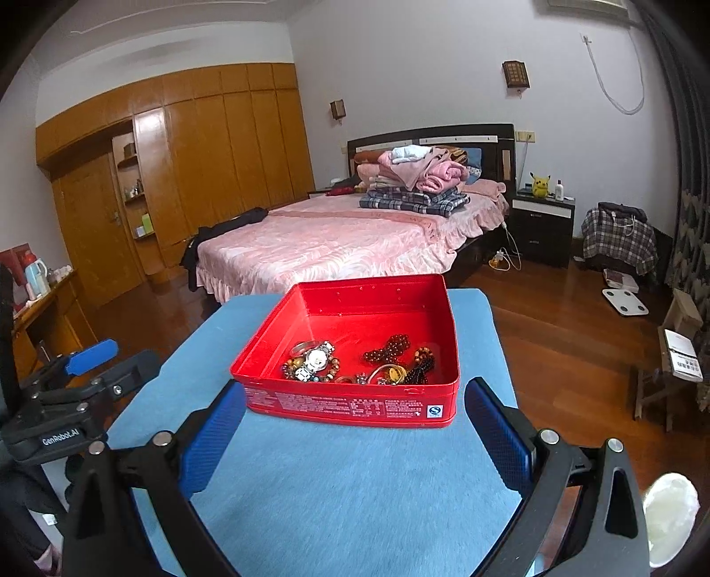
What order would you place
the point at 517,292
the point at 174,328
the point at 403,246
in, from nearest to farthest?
the point at 403,246 → the point at 517,292 → the point at 174,328

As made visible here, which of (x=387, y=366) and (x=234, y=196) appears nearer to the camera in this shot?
(x=387, y=366)

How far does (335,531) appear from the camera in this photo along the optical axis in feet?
0.551

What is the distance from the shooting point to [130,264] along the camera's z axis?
2524mm

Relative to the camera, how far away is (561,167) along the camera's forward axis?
1.456 metres

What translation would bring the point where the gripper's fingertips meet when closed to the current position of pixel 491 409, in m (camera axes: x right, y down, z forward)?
(0.047, 0.001, -0.046)

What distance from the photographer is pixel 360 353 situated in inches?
14.77

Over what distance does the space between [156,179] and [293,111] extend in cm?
203.7

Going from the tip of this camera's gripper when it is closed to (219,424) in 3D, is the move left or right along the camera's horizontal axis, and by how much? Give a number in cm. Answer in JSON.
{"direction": "left", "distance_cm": 5.0}

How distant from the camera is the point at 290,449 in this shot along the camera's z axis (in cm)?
25.1

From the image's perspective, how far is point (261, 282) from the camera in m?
0.878

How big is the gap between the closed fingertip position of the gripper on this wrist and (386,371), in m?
0.207

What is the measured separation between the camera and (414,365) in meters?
0.324

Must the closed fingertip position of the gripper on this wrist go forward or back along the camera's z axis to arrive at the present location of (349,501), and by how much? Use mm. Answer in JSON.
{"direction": "forward", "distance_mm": 65}

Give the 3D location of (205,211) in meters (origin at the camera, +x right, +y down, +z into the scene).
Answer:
(-1.746, -1.068, 2.709)

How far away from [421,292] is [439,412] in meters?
0.221

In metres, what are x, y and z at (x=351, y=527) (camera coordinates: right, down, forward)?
(-0.003, 0.188, 0.171)

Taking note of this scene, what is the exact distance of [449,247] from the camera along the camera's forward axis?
128.4 cm

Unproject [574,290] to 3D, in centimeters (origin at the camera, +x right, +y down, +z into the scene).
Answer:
(135.0, -7.8, 127.7)

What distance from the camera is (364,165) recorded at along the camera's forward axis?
179.7 cm

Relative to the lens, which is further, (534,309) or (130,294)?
(130,294)

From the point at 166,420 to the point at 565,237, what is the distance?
2111mm

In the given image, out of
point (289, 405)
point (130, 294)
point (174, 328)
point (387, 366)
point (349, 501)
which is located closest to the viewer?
point (349, 501)

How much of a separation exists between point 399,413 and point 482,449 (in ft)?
0.303

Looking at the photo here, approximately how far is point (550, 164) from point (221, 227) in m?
2.525

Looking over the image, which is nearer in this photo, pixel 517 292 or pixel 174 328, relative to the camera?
pixel 517 292

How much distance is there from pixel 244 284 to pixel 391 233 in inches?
24.21
